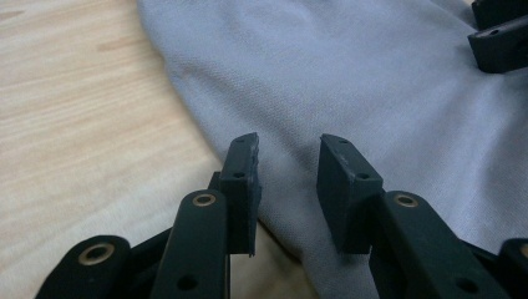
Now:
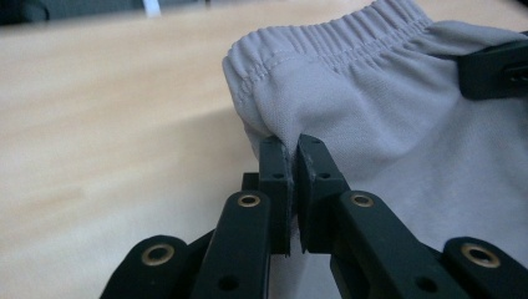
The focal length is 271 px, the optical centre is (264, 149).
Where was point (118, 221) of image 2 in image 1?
[58, 28]
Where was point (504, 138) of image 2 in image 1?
out of view
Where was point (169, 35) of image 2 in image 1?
out of view
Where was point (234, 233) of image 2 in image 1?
on the gripper
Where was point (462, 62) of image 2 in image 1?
moved
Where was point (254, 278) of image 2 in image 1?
on the gripper
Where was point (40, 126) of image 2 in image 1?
out of view
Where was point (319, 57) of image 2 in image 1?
out of view
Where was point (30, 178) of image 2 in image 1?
out of view
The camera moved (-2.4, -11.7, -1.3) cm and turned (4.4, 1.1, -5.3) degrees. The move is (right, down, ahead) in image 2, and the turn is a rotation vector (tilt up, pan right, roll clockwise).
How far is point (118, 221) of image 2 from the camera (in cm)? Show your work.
In image 1: (58, 28)
Lens distortion: small
With the camera's turn undone = (58, 28) rotated by (-4.4, -1.1, 5.3) degrees = (68, 33)
Shift in y = 33 − 221 = -188 px
Pixels from centre = 33 − 149 = -116 px
Depth = (focal length × move down − pixels from centre × move ahead) / shift = (271 × (-11.7) − (-116) × (-1.3)) / (-188) = (-3170.7 − 150.8) / (-188) = -3321.5 / (-188) = 17.7 cm
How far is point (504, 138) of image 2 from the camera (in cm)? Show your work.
In image 1: out of view, so can't triangulate
Depth by eye ≈ 12.9 cm
